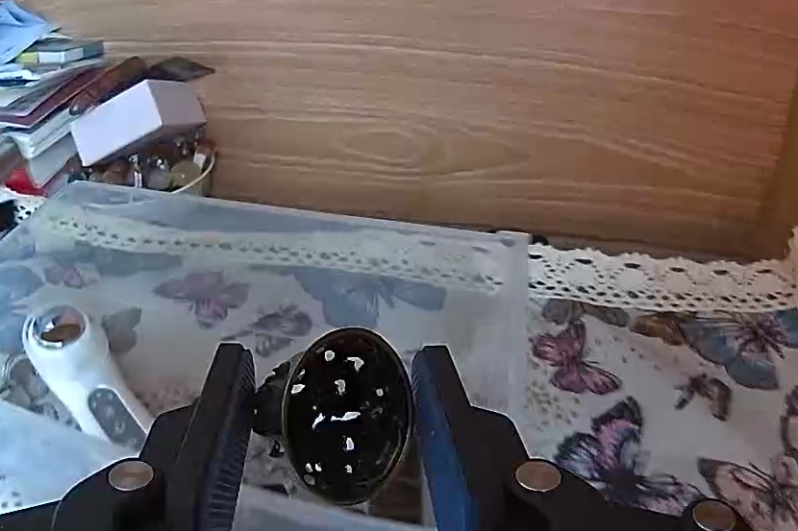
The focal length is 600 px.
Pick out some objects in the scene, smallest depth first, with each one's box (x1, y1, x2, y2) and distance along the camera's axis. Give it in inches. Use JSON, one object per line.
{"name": "white handheld device", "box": [23, 305, 153, 447], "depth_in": 10.2}
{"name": "white small box", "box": [71, 81, 206, 166], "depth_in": 14.7}

